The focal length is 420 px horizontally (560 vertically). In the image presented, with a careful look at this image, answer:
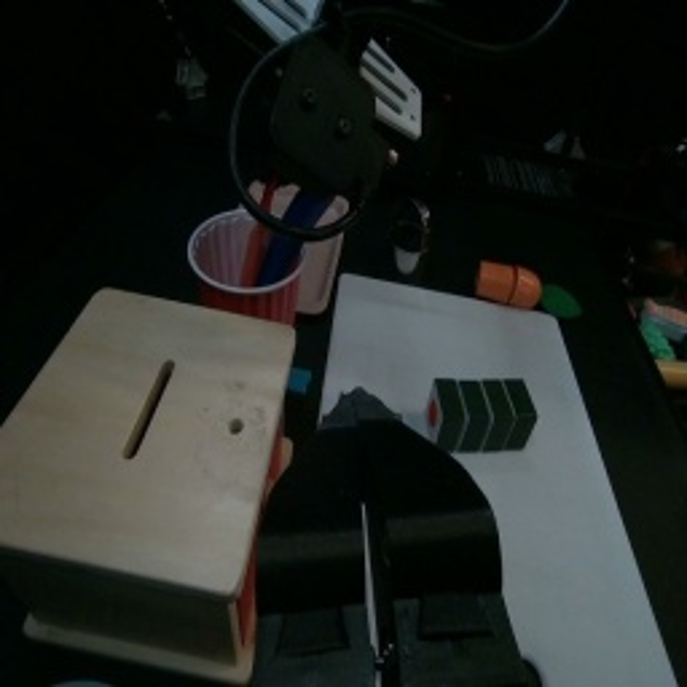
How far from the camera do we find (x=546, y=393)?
42.3 cm

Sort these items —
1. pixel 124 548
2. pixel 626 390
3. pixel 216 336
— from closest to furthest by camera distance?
1. pixel 124 548
2. pixel 216 336
3. pixel 626 390

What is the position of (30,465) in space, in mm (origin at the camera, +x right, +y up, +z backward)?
(-155, -43, -203)

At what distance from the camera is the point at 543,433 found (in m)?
0.391

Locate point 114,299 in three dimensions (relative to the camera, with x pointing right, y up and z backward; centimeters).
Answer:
(-15.3, 2.6, -27.3)

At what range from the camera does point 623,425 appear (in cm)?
41.1

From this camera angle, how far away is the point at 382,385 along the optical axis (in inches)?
15.96

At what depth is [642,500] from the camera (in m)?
0.362

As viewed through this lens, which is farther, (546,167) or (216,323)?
(546,167)

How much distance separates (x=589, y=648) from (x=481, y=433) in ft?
0.442

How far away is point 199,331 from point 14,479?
10.9 cm

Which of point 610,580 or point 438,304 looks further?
point 438,304

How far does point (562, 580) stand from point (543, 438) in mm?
106

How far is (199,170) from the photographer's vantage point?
617 millimetres

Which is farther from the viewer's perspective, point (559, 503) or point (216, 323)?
point (559, 503)

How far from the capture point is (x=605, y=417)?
1.358 ft

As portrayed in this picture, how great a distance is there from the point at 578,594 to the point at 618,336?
28.6 cm

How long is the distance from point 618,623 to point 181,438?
1.030ft

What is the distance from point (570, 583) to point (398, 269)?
0.316 metres

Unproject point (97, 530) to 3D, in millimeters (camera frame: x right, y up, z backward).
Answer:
(-114, -62, -190)

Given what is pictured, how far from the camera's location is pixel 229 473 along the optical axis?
0.211m

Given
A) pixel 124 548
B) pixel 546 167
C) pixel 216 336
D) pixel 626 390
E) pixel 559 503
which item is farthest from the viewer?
pixel 546 167

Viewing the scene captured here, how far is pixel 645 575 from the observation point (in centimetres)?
32.0
